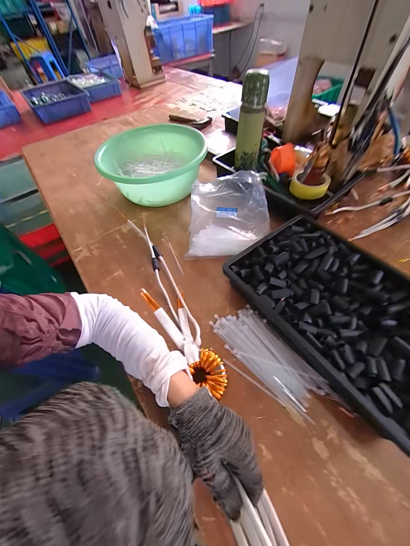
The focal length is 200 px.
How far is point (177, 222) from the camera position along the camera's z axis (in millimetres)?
564

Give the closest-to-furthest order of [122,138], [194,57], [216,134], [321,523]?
[321,523], [122,138], [216,134], [194,57]

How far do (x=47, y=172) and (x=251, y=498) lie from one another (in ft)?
3.472

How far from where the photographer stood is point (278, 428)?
28.7 cm

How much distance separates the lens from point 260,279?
14.72 inches

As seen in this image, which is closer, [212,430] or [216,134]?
[212,430]

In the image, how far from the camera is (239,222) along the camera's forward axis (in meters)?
0.506

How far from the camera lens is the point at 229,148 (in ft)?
2.209

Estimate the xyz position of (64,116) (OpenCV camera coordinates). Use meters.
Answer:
(-0.758, -0.845, 1.127)

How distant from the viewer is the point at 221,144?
0.771m

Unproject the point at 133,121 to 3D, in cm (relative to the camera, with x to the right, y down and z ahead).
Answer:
(-33.8, -72.4, 98.7)

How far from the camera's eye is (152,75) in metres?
1.327

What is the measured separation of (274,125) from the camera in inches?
28.16

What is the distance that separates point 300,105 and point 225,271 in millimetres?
671

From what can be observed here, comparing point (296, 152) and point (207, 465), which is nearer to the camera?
point (207, 465)

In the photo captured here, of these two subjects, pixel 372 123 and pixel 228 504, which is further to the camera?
pixel 372 123

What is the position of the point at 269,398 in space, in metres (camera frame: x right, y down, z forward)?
(0.105, 0.204, 0.310)

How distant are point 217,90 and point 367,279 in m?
1.380

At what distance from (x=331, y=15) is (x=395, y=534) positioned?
3.323ft

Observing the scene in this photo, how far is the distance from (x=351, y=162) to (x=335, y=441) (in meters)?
0.592

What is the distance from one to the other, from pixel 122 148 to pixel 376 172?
31.48 inches

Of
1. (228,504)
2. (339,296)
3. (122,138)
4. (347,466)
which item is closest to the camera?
(228,504)

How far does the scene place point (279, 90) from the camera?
0.894m
